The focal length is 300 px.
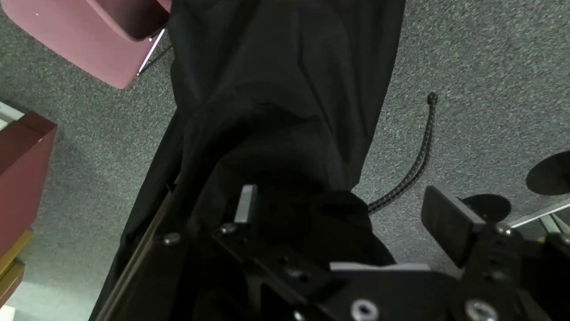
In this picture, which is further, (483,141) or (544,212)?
(544,212)

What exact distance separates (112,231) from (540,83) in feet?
10.32

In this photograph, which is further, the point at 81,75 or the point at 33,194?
the point at 33,194

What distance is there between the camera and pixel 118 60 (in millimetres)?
1019

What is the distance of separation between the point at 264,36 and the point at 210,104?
10.3 cm

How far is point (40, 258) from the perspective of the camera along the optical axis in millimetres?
3363

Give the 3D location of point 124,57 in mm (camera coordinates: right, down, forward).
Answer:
(-514, -338, 1007)

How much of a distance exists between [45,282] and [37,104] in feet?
10.26

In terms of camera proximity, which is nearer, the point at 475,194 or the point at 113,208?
the point at 475,194

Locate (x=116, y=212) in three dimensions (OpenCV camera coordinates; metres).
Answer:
(-1.353, 0.437, 2.522)

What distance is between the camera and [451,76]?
138.8 cm

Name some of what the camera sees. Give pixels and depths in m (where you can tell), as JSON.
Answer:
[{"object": "jersey", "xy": [276, 80], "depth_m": 0.333}, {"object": "patterned cord", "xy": [421, 161]}]

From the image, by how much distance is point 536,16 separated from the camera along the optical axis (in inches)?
46.83

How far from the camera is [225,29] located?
395 mm

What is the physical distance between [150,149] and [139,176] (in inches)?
12.46

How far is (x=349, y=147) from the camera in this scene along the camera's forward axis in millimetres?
382

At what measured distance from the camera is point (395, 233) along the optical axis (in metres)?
2.23

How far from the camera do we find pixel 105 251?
3020mm
